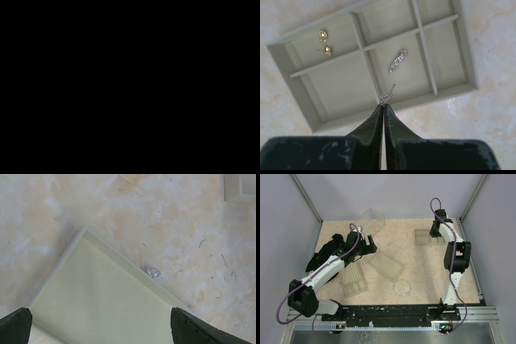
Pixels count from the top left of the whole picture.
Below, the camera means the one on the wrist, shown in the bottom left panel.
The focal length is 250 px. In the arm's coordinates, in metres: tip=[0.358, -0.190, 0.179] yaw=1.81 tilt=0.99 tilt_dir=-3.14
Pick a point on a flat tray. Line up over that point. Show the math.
Flat tray: pixel (104, 300)
Going straight down, the gripper lands at: (55, 307)
Error right in the image ~ 0.064 m
Error up in the image ~ 0.010 m
Image right, in the arm's axes = (cos(yaw), sin(yaw)) = (cos(1.81), sin(1.81)) = (-0.237, 0.972)
Image up, in the arm's axes = (-sin(yaw), cos(yaw)) = (-0.972, -0.237)
Move = error right * image right + error up * image up = 0.064 * (-0.237, 0.972) + 0.010 * (-0.972, -0.237) = (-0.025, 0.060) m
Goal = tip + move = (0.358, -0.190) + (-0.025, 0.060) = (0.333, -0.130) m
Length of the move = sqrt((-0.025)**2 + 0.060**2) = 0.065 m
Lined up to begin with (within 0.02 m)? 0.065 >= 0.02, so no
